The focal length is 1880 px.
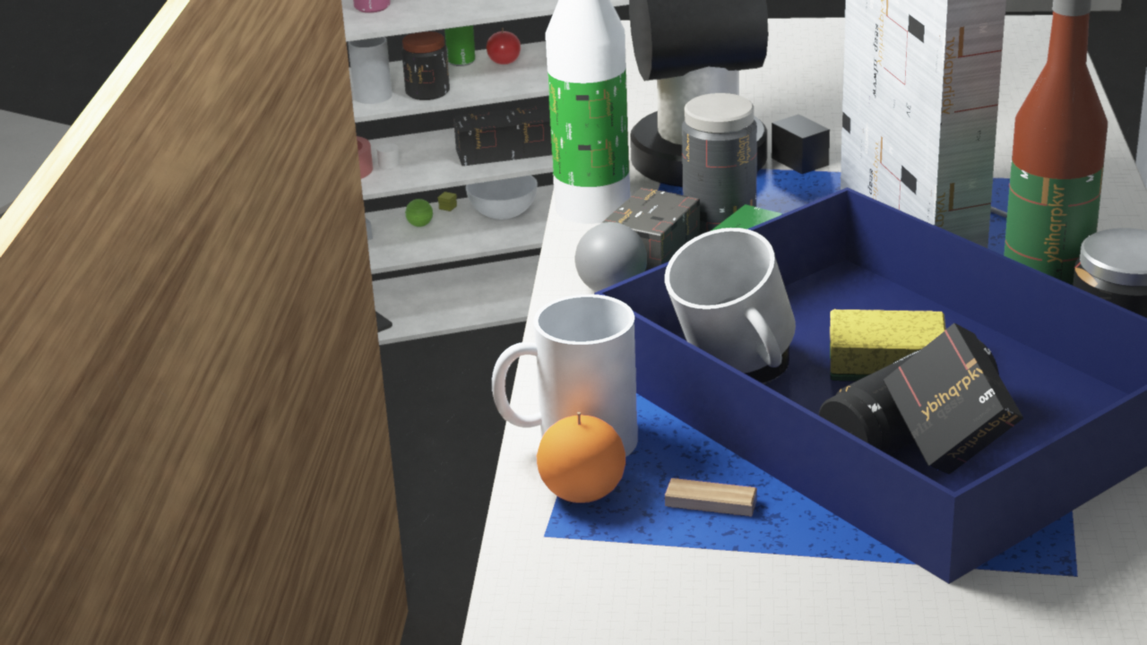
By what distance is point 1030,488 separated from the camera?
1362 millimetres

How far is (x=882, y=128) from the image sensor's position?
1762mm

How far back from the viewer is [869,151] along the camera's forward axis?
1800 mm

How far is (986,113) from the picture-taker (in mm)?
1649

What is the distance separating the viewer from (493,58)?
3505 mm

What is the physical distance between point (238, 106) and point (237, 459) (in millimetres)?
356

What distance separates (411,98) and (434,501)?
0.763m

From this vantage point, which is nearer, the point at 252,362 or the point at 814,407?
the point at 814,407

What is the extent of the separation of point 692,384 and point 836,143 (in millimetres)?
578

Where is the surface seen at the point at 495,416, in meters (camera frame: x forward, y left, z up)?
(3.331, 0.139, -0.166)

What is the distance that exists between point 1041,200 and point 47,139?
1.586 meters

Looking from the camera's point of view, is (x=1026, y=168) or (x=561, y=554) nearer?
(x=561, y=554)

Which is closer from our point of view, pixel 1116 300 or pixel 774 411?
pixel 774 411

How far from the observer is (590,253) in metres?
1.696

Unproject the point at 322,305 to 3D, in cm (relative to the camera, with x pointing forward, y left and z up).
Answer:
(227.4, 30.4, 2.0)

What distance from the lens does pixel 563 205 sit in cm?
186.8

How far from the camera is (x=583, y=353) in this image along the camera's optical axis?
56.58 inches
